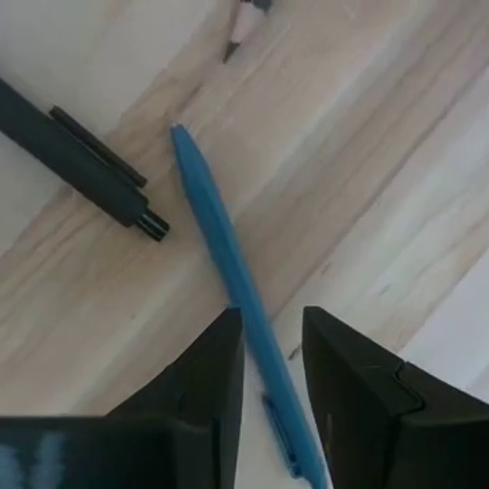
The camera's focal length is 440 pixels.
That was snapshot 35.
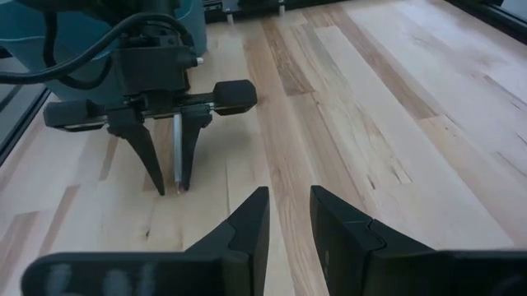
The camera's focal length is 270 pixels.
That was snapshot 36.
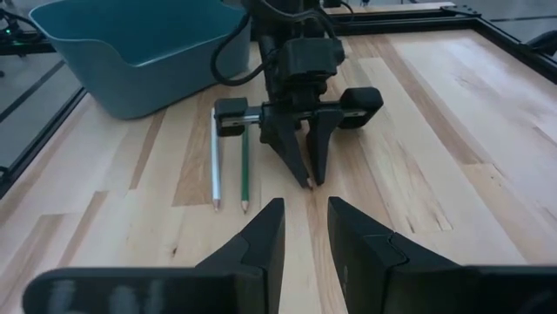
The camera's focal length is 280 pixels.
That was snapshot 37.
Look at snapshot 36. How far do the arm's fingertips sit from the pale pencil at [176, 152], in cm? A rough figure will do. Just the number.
19
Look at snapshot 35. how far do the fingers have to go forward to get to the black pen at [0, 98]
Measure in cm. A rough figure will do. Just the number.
1
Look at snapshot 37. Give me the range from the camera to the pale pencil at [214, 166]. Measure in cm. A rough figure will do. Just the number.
32
